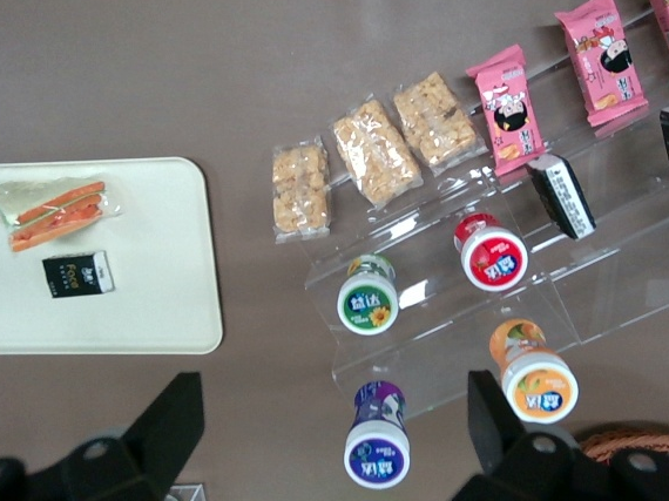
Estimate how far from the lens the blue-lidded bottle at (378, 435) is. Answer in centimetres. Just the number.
36.5
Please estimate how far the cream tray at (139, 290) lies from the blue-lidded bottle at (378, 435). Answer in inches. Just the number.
16.0
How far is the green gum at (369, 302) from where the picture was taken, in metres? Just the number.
0.405
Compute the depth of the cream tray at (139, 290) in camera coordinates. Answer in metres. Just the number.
0.606
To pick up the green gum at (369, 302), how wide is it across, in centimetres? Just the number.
5.3
